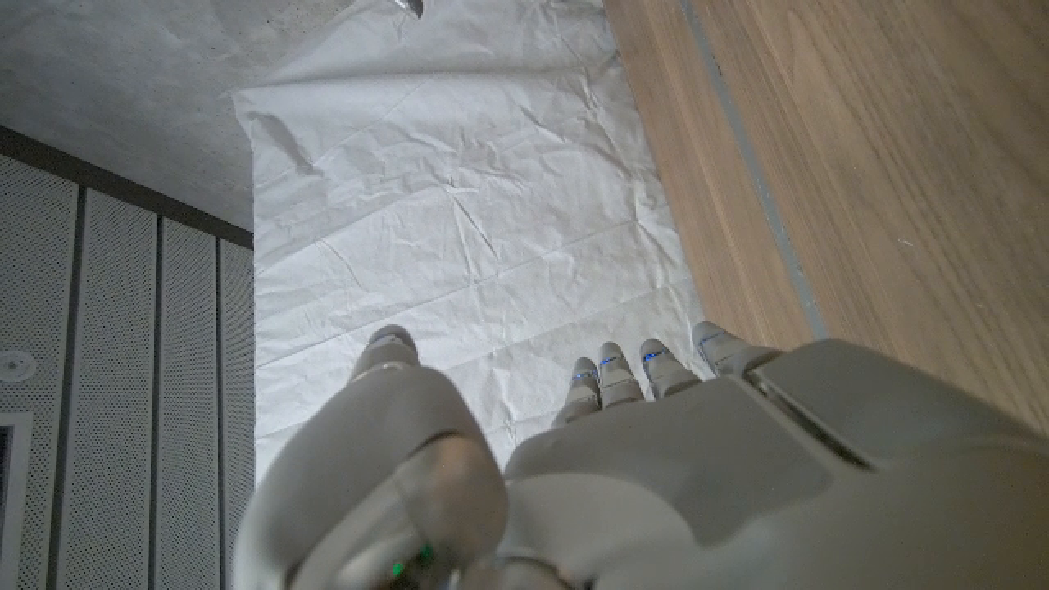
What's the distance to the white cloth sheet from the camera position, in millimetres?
Looks like 667 millimetres.

